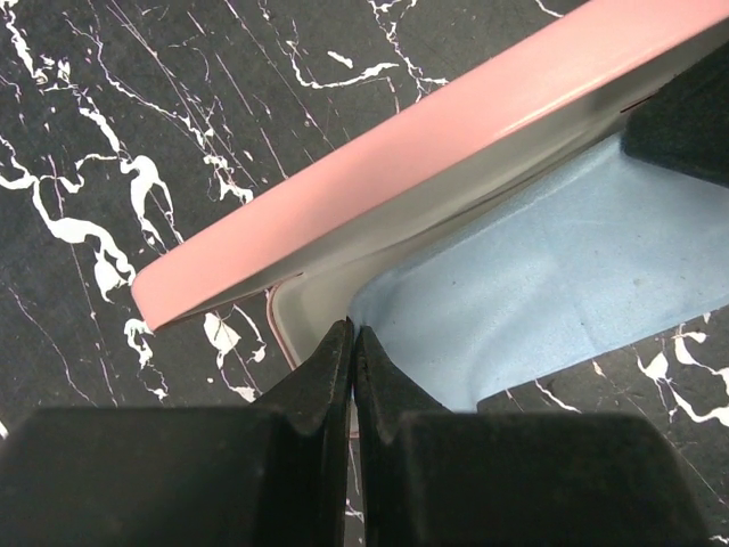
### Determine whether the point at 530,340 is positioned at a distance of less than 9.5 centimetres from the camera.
no

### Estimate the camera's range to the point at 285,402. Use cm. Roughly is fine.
Close to 8 centimetres.

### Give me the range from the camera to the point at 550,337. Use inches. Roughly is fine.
Its depth is about 6 inches.

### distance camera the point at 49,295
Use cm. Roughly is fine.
Approximately 22 centimetres.

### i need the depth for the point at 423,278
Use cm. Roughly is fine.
I'd estimate 16 centimetres.

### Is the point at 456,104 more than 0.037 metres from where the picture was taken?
yes

